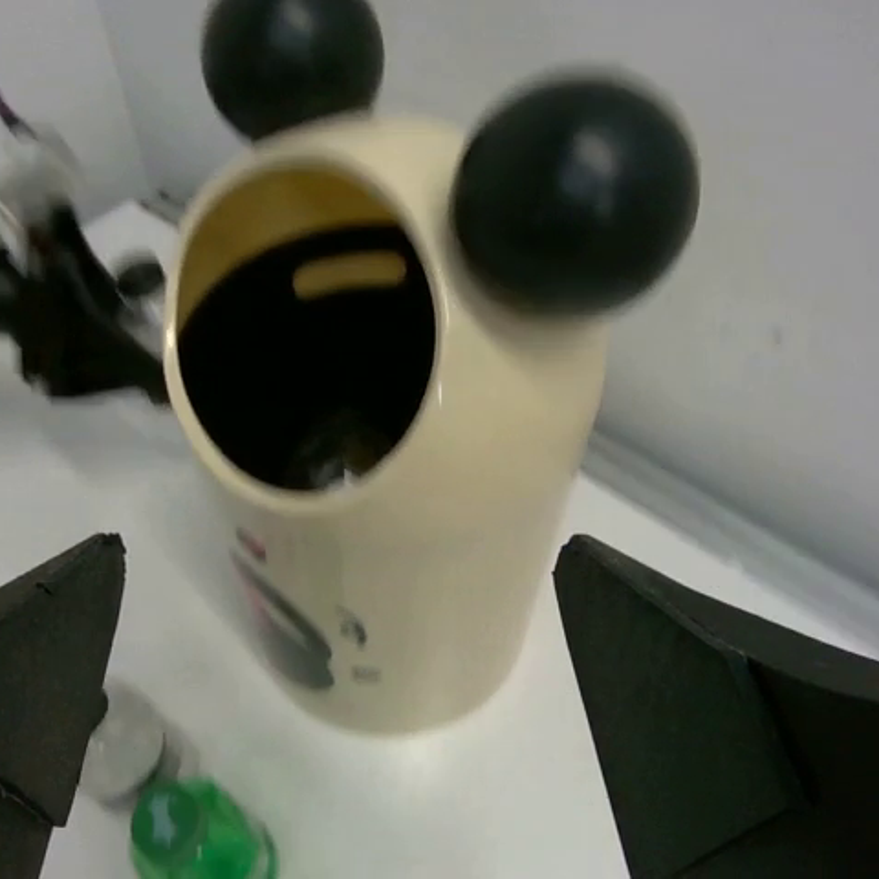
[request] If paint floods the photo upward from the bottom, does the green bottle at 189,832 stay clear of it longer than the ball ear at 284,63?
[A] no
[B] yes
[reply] A
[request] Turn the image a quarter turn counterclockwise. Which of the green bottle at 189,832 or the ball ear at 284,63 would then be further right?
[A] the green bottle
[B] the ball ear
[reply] A
